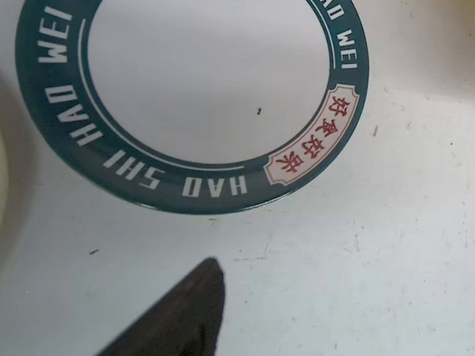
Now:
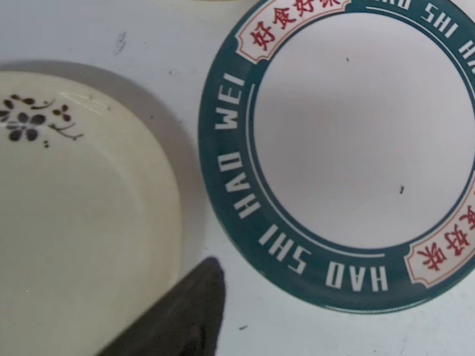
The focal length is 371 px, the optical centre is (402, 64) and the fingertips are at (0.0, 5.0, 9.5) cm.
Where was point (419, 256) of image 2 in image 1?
[278, 164]
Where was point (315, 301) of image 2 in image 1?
[172, 209]
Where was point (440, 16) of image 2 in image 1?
out of view
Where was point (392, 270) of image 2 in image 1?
[252, 177]
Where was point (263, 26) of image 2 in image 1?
out of view
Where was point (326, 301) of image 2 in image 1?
[184, 208]
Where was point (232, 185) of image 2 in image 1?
[66, 116]
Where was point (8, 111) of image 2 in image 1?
out of view
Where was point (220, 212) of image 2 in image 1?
[54, 141]
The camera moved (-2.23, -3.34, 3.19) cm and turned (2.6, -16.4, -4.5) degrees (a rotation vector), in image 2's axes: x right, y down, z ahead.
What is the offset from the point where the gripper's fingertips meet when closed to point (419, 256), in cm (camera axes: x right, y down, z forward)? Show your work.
Same point in image 1: (278, 164)
Lens distortion: small
Corrected for the turn = (278, 164) rotated by (-2.6, 16.4, 4.5) degrees = (380, 171)
Parallax in y = 171 - 256 = -85 px
Pixels from centre = 171 - 64 = 107 px
Depth = (focal length · move down - pixels from centre · move ahead) / parallax = (371 · (-3.34) - 107 · 3.19) / (-85) = (-1239.14 - 341.33) / (-85) = -1580.47 / (-85) = 18.6 cm
Right of the camera ≈ 0.8 cm
Down from the camera ≈ 9.0 cm
From the fingertips = (right, down, depth) - fingertips = (0.8, 9.0, 18.6) - (0.0, 5.0, 9.5) = (0.8, 4.0, 9.1) cm
Would closing now pinch that exact spot? no
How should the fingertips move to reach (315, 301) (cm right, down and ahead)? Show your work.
Same point in image 1: (172, 209)
Lens distortion: small
Corrected for the turn = (172, 209) rotated by (-2.6, 16.4, 4.5) degrees = (288, 197)
Parallax in y = 197 - 301 = -104 px
Pixels from centre = 197 - 64 = 133 px
Depth = (focal length · move down - pixels from centre · move ahead) / parallax = (371 · (-3.34) - 133 · 3.19) / (-104) = (-1239.14 - 424.27) / (-104) = -1663.41 / (-104) = 16.0 cm
Right of the camera ≈ -3.8 cm
Down from the camera ≈ 9.6 cm
From the fingertips = (right, down, depth) - fingertips = (-3.8, 9.6, 16.0) - (0.0, 5.0, 9.5) = (-3.8, 4.6, 6.5) cm
Would closing now pinch that exact spot? no
